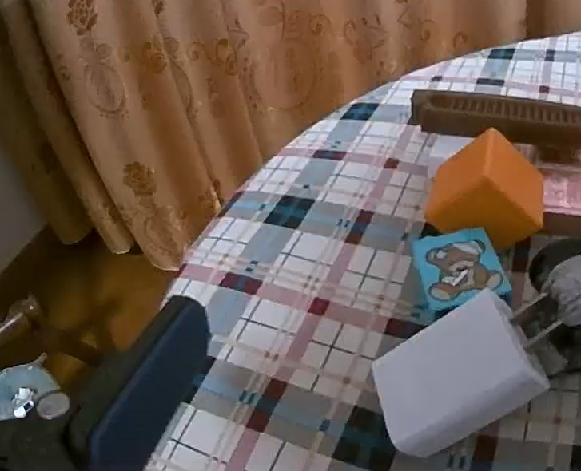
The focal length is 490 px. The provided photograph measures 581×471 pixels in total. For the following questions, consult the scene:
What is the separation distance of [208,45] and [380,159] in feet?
1.59

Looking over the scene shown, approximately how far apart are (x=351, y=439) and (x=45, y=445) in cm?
12.5

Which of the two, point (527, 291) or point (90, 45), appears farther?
point (90, 45)

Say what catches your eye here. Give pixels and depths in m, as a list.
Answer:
- charger [459, 385]: 0.143 m

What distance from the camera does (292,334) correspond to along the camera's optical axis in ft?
0.69

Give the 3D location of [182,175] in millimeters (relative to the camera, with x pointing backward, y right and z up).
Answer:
(-955, -217, 113)

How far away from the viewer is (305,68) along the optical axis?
2.092 feet

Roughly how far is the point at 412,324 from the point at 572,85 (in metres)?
0.23

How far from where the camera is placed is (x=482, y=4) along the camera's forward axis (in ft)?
1.48

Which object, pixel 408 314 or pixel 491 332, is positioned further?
pixel 408 314

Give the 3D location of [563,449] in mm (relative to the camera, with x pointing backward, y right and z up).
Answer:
(-142, 90, -80)

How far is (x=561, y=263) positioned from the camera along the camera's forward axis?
0.15m

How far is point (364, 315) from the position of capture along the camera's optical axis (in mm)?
211

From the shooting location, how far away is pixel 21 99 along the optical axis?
96.8cm

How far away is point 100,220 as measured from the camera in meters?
1.12

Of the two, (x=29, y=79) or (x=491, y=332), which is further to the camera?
(x=29, y=79)

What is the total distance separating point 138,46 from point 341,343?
2.436ft

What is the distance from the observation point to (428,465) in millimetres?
154
